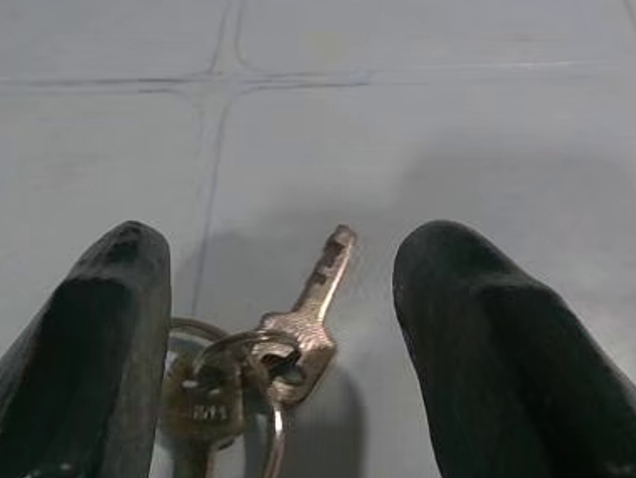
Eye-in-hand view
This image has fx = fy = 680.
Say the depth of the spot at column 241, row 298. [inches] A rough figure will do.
5 inches
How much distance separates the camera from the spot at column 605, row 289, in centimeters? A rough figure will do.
14 centimeters
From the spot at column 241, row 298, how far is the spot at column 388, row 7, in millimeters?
100 millimeters
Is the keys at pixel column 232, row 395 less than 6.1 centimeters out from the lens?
No
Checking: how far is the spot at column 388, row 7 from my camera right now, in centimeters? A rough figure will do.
19 centimeters
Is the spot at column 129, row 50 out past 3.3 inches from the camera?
Yes
